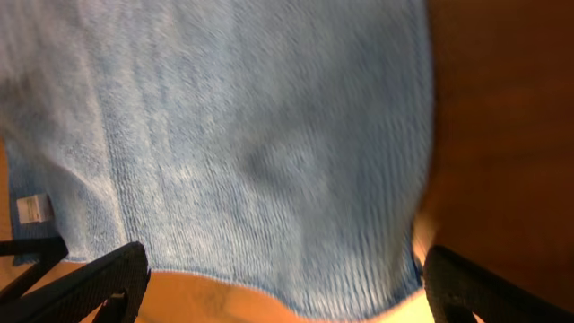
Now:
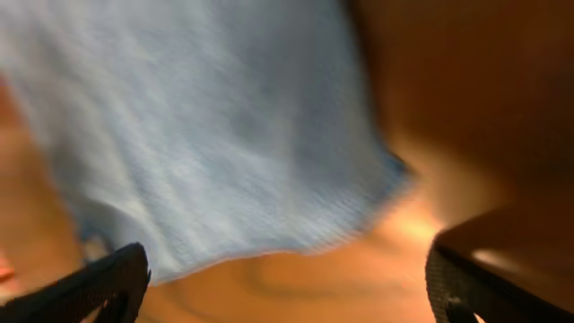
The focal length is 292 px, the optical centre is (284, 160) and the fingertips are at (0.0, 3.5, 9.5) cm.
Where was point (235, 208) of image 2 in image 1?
[224, 233]
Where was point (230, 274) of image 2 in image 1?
[190, 287]
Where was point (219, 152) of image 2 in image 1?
[227, 173]
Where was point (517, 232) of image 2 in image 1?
out of view
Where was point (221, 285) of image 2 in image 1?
[173, 294]
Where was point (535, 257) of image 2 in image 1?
out of view
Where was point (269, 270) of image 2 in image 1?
[239, 302]
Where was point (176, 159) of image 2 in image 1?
[172, 159]
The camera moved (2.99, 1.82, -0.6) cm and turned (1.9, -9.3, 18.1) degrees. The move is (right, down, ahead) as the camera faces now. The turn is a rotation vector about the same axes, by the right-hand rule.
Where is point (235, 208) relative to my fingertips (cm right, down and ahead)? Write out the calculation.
Same point in image 1: (224, 233)
Lens distortion: small
With the camera's turn undone = (224, 233) rotated by (-1.9, 9.3, -18.1) degrees = (298, 250)
Shift in x = 298 - 235 = 63 px
Pixels from centre = 298 - 284 = 14 px
Depth = (focal length * move right - pixels from centre * move ahead) / shift = (292 * 2.99 - 14 * (-0.6)) / 63 = (873.08 - (-8.4)) / 63 = 881.48 / 63 = 14.0 cm
Right of the camera = (x - centre x) * depth / focal length = (235 - 284) * 14.0 / 292 = -2.3 cm
Down from the camera = (y - centre y) * depth / focal length = (208 - 160) * 14.0 / 292 = 2.3 cm
From the fingertips = (right, down, depth) - fingertips = (-2.3, 2.3, 14.0) - (0.0, 3.5, 9.5) = (-2.3, -1.2, 4.5) cm
Between the fingers? no
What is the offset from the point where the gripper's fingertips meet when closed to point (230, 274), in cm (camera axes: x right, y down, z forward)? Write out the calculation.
Same point in image 1: (190, 287)
Lens distortion: small
With the camera's turn undone = (190, 287) rotated by (-1.9, 9.3, -18.1) degrees = (283, 310)
Shift in x = 283 - 230 = 53 px
Pixels from centre = 283 - 284 = -1 px
Depth = (focal length * move right - pixels from centre * move ahead) / shift = (292 * 2.99 - (-1) * (-0.6)) / 53 = (873.08 - 0.6) / 53 = 872.48 / 53 = 16.5 cm
Right of the camera = (x - centre x) * depth / focal length = (230 - 284) * 16.5 / 292 = -3.1 cm
Down from the camera = (y - centre y) * depth / focal length = (274 - 160) * 16.5 / 292 = 6.4 cm
From the fingertips = (right, down, depth) - fingertips = (-3.1, 6.4, 16.5) - (0.0, 3.5, 9.5) = (-3.1, 2.9, 7.0) cm
Between the fingers? no
